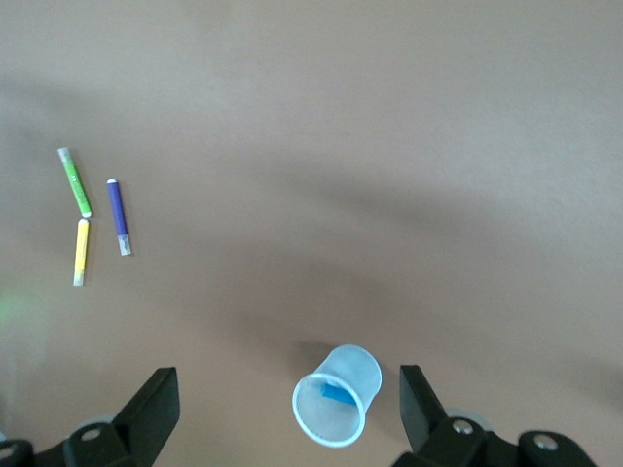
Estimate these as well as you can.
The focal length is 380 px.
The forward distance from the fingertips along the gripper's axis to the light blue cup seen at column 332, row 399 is 31.0 cm.
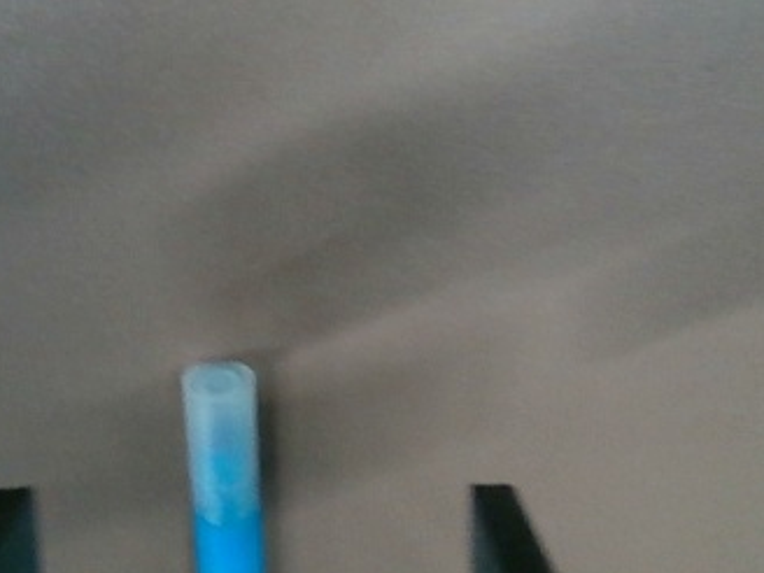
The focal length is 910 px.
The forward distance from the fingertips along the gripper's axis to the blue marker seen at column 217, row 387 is 3.7 cm.
